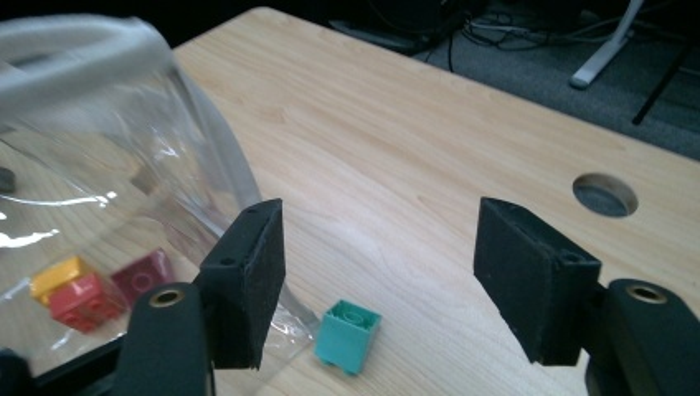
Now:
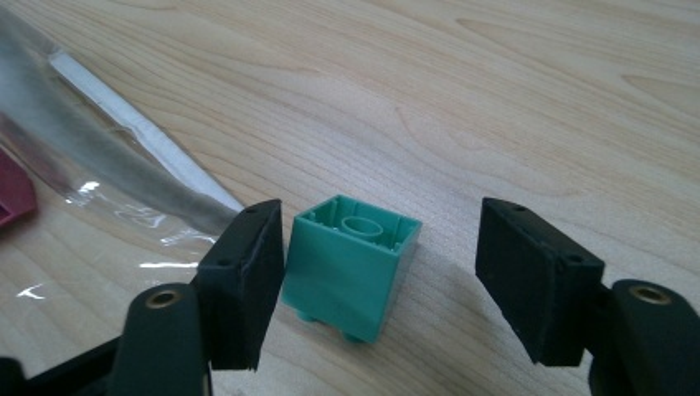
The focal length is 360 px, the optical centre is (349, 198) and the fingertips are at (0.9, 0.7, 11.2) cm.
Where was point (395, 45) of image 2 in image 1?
[382, 208]
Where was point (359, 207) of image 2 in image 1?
[351, 307]
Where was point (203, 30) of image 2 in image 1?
[270, 181]
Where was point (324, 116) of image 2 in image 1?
[340, 248]
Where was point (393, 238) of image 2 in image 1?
[367, 323]
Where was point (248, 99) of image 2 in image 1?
[297, 232]
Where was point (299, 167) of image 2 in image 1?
[325, 277]
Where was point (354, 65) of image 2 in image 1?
[359, 218]
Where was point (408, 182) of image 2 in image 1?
[382, 292]
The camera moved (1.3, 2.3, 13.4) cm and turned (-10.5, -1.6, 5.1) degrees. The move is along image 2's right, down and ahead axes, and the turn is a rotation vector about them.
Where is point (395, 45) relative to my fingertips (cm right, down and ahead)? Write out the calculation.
Match in image 1: (382, 208)
Lens distortion: small
Without the rotation = (382, 208) rotated by (10.5, 1.6, -5.1) degrees = (390, 138)
Parallax in y = 138 - 45 = 93 px
Pixels from centre = 138 - 198 = -60 px
Depth = (focal length · move down - pixels from centre · move ahead) / parallax = (360 · 2.3 - (-60) · 13.4) / 93 = (828 - (-804)) / 93 = 1632 / 93 = 17.5 cm
Right of the camera = (x - centre x) · depth / focal length = (395 - 349) · 17.5 / 360 = 2.2 cm
Down from the camera = (y - centre y) · depth / focal length = (45 - 198) · 17.5 / 360 = -7.4 cm
Offset = (right, down, depth) - fingertips = (2.2, -7.4, 17.5) - (0.9, 0.7, 11.2) = (1.3, -8.1, 6.3) cm
If I closed now, would that point be between the fingertips? no
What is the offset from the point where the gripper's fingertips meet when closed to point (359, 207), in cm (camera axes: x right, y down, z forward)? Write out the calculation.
Match in image 1: (351, 307)
Lens distortion: small
Without the rotation = (351, 307) rotated by (10.5, 1.6, -5.1) degrees = (367, 237)
Parallax in y = 237 - 207 = 30 px
Pixels from centre = 237 - 198 = 39 px
Depth = (focal length · move down - pixels from centre · move ahead) / parallax = (360 · 2.3 - 39 · 13.4) / 30 = (828 - 522.6) / 30 = 305.4 / 30 = 10.2 cm
Right of the camera = (x - centre x) · depth / focal length = (359 - 349) · 10.2 / 360 = 0.3 cm
Down from the camera = (y - centre y) · depth / focal length = (207 - 198) · 10.2 / 360 = 0.3 cm
Offset = (right, down, depth) - fingertips = (0.3, 0.3, 10.2) - (0.9, 0.7, 11.2) = (-0.6, -0.4, -1.0) cm
If I closed now, would that point be between the fingertips? yes
